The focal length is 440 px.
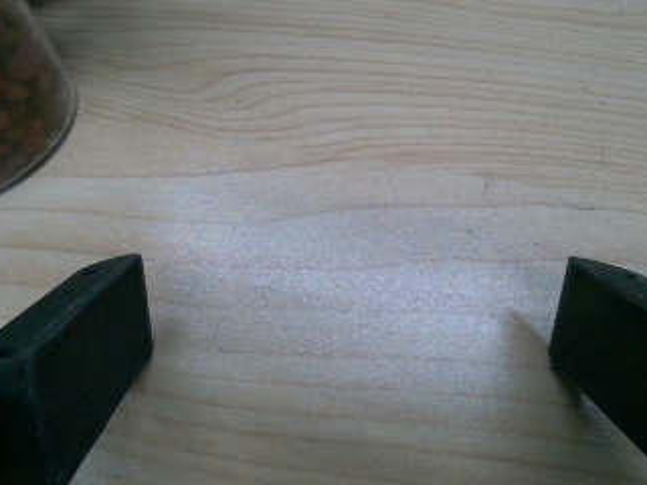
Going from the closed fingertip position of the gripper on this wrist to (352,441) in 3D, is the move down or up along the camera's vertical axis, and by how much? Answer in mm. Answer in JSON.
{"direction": "down", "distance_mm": 34}

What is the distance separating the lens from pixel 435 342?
9.8cm

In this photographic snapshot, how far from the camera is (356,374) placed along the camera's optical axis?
0.310 feet

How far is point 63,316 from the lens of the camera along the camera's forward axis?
59mm

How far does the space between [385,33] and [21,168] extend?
0.385 feet

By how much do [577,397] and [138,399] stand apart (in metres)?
0.09

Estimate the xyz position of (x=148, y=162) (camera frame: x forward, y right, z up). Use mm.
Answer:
(120, -48, 22)

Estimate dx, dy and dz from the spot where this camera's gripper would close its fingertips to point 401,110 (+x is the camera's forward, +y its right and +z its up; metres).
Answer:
(0.018, 0.017, 0.046)

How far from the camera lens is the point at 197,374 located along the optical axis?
3.68 inches

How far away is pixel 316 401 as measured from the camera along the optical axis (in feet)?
0.30

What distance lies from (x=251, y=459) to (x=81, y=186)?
8.2 cm

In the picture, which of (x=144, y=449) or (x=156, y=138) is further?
(x=156, y=138)

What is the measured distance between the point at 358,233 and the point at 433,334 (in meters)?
0.03

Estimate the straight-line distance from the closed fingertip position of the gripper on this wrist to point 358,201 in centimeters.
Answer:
1.8

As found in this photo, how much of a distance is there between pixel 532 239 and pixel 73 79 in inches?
5.57

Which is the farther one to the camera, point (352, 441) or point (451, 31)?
point (451, 31)

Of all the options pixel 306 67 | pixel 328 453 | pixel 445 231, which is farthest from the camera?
pixel 306 67

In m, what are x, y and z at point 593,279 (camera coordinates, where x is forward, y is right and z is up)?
(0.075, 0.045, -0.006)

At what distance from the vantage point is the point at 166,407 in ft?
0.30

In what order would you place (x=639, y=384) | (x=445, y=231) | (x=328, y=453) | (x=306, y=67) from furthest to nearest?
(x=306, y=67), (x=445, y=231), (x=328, y=453), (x=639, y=384)

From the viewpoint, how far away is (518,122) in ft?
0.42

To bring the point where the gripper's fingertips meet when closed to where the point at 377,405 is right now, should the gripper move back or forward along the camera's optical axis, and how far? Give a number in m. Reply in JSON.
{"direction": "back", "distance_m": 0.021}

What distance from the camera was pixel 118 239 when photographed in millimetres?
108

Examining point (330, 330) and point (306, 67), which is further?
point (306, 67)

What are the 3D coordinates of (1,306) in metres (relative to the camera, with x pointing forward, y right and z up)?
(0.099, -0.075, -0.015)

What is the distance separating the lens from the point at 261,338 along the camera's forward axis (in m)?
0.10

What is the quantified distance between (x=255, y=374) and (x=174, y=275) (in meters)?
0.03
